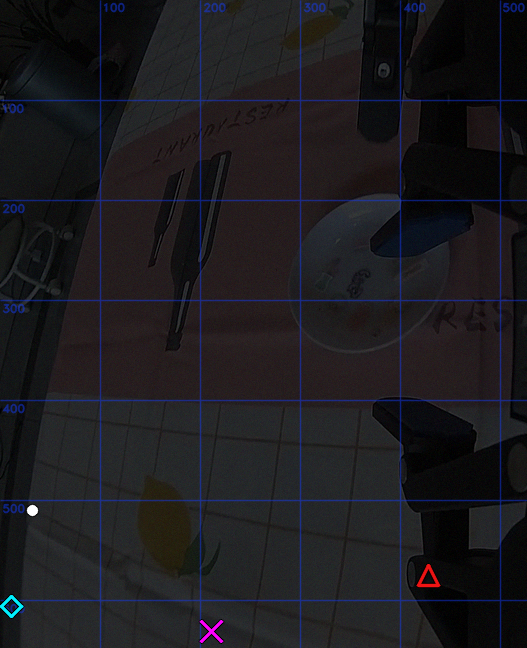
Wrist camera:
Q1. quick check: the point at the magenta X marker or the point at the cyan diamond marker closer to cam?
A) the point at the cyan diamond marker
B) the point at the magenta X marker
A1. B)

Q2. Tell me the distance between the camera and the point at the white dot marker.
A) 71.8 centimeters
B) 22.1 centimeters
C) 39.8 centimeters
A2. C)

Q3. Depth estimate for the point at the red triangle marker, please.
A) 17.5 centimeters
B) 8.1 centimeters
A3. B)

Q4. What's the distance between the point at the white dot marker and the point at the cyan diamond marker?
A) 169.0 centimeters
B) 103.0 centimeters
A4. B)

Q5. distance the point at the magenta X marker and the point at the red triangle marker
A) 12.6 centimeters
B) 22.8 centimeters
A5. B)

